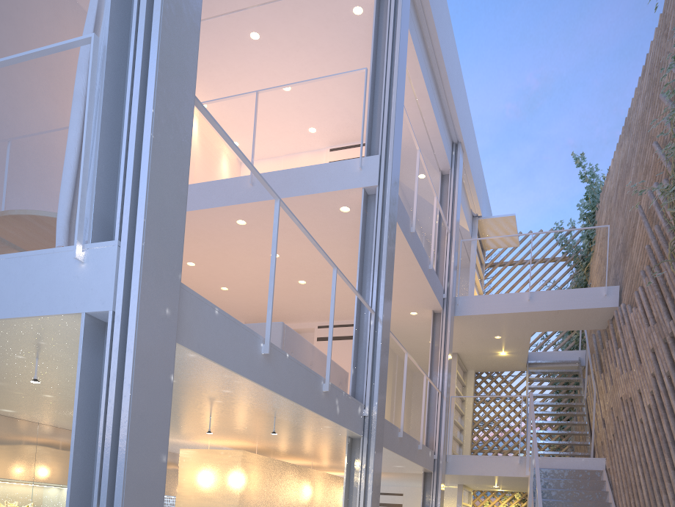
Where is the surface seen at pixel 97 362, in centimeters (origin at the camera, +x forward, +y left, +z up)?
(147, 58, -25)

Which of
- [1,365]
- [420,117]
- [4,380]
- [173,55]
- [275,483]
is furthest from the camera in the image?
[420,117]

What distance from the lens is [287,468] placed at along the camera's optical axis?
3939mm

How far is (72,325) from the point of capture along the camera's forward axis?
1.58 meters

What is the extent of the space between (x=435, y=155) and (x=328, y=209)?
1.94m

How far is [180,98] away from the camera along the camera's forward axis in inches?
68.0

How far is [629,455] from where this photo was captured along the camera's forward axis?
3680 mm

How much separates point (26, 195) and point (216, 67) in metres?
1.67

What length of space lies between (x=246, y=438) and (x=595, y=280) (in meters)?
4.31

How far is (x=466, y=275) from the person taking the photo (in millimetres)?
7252

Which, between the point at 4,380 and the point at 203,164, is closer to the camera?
the point at 4,380

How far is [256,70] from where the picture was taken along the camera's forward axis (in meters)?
4.78

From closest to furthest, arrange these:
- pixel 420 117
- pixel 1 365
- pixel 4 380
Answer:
pixel 1 365, pixel 4 380, pixel 420 117

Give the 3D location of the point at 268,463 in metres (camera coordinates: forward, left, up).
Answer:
(3.70, 0.45, -1.26)

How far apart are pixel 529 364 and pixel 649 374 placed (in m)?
3.09

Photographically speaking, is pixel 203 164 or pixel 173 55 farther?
pixel 203 164

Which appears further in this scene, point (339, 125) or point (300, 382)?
point (339, 125)

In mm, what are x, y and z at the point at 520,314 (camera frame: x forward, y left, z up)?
(5114, -1492, -471)

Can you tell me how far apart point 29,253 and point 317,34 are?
319 centimetres

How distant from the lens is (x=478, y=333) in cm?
560

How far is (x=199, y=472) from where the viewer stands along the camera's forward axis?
3.45 metres

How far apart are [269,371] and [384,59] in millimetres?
2230

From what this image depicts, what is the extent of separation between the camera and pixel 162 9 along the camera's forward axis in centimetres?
171
